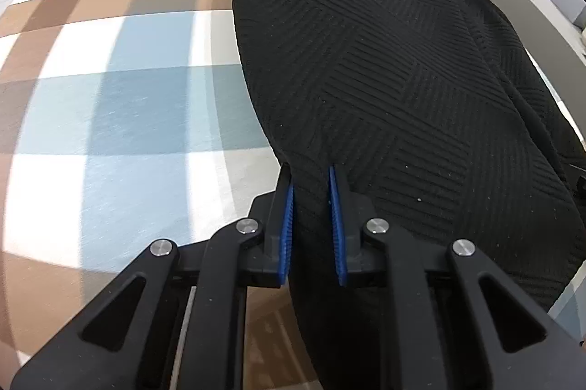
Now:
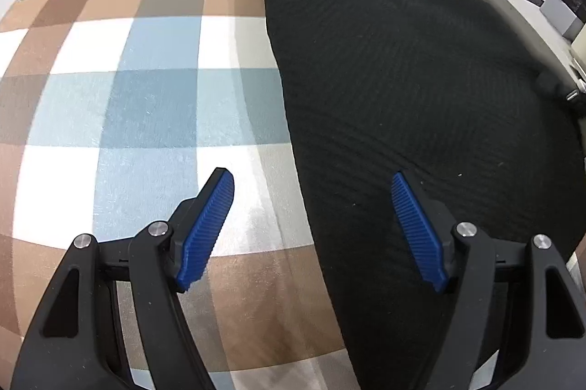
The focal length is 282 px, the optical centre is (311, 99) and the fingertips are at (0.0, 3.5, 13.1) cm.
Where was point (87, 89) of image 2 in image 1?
[74, 93]
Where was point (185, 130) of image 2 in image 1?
[175, 134]
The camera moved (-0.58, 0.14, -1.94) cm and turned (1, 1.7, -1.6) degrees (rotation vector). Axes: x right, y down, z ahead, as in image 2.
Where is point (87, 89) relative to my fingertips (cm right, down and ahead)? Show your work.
Same point in image 1: (74, 93)
Lens distortion: too large to triangulate
Estimated depth ≈ 17.5 cm
Right of the camera ≈ -18.3 cm
Down from the camera ≈ -0.8 cm
Offset = (right, down, depth) - fingertips = (-18.3, -0.8, 17.5) - (0.0, 3.5, 13.1) = (-18.3, -4.3, 4.4) cm
Between the fingers? no
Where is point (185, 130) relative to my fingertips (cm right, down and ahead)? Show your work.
Same point in image 1: (175, 134)
Lens distortion: too large to triangulate
Estimated depth ≈ 18.2 cm
Right of the camera ≈ -8.8 cm
Down from the camera ≈ 2.2 cm
Offset = (right, down, depth) - fingertips = (-8.8, 2.2, 18.2) - (0.0, 3.5, 13.1) = (-8.8, -1.3, 5.1) cm
Between the fingers? no
